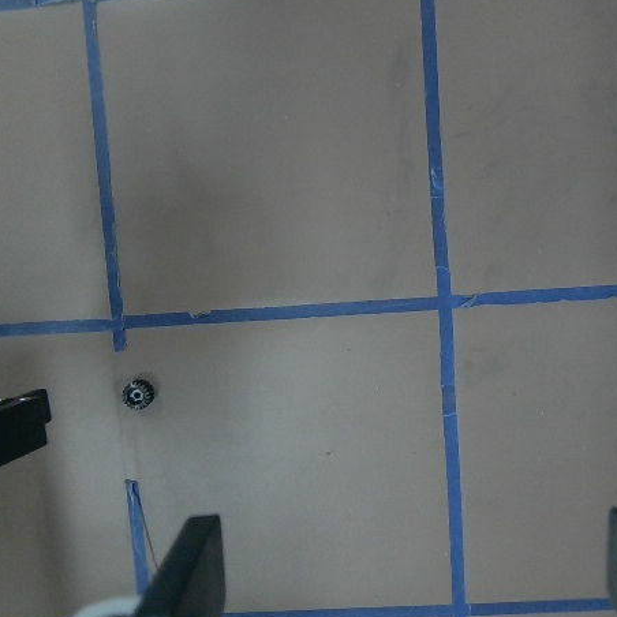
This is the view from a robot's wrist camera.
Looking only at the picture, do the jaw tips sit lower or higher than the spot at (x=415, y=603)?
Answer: higher
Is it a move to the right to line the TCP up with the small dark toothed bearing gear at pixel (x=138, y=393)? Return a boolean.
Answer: false
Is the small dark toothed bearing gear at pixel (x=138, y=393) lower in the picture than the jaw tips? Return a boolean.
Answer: false
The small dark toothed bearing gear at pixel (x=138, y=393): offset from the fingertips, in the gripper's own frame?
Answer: 18.3 cm left, 5.0 cm down and 31.4 cm forward
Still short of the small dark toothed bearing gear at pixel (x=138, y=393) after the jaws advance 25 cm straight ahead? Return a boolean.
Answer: true
